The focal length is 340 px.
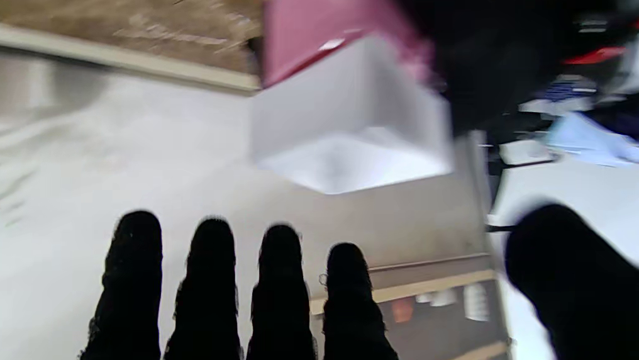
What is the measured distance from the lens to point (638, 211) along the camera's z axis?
1.179 meters

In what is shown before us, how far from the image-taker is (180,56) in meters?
0.527

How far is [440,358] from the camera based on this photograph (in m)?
0.839

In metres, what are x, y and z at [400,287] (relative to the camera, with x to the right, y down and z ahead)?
(0.186, 0.251, 0.811)

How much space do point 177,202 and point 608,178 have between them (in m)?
1.393

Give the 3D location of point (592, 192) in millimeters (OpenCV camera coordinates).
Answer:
(930, 47, 1275)

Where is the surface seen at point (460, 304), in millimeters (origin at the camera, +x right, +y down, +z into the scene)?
(362, 325, 925)

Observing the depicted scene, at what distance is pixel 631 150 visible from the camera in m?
1.068

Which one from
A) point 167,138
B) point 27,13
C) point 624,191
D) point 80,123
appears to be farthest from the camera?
point 624,191

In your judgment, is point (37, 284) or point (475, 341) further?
point (475, 341)

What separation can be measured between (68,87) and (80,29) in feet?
0.417

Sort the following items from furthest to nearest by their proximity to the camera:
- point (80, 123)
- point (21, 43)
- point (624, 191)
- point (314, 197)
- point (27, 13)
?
1. point (624, 191)
2. point (314, 197)
3. point (80, 123)
4. point (21, 43)
5. point (27, 13)

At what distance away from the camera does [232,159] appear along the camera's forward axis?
2.165ft

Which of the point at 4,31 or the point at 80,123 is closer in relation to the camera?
the point at 4,31

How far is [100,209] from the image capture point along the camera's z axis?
1.669 feet

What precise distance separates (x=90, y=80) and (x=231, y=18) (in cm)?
27.7

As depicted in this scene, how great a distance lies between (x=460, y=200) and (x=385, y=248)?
0.338 meters

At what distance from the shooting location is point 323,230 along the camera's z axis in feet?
2.399

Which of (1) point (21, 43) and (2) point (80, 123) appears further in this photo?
(2) point (80, 123)

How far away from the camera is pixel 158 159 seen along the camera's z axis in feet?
1.895

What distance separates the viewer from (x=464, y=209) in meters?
1.028

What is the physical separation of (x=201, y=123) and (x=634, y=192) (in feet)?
4.456

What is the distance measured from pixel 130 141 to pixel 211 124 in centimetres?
15.1
